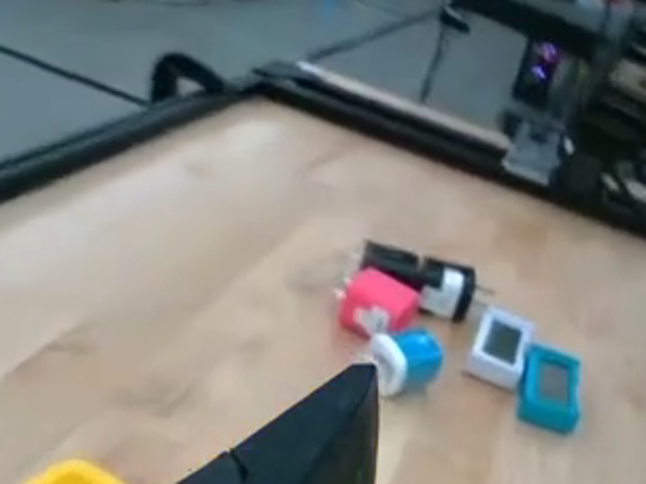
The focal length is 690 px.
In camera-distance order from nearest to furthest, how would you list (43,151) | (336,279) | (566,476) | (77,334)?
(566,476), (77,334), (336,279), (43,151)

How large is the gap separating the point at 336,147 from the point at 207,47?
3.119m

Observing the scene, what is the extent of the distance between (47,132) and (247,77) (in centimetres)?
188.2

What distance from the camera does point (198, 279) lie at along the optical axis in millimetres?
455

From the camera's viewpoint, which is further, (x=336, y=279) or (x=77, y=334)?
(x=336, y=279)

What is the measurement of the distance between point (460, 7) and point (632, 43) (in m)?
0.979

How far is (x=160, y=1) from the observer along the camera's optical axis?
13.894 feet

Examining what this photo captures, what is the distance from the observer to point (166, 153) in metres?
0.604

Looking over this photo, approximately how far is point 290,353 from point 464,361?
0.363ft

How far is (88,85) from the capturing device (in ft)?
9.446

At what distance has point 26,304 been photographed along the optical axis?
404mm

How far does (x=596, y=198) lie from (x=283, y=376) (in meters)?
0.442

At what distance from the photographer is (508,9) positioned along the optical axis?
1106 mm

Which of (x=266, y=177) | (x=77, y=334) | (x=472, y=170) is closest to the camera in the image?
(x=77, y=334)

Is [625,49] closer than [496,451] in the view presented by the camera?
Yes

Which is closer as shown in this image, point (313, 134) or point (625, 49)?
point (625, 49)

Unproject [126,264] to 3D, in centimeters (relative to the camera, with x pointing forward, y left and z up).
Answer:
(45.4, 11.8, -1.4)

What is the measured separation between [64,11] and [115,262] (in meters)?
3.552

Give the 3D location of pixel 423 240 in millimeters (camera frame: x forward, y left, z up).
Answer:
(565, -84, 1)

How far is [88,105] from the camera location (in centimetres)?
271.5

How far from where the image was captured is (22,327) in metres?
0.386

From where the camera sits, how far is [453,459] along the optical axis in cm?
35.3

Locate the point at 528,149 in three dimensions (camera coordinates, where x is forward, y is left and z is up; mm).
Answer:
(766, -235, 106)
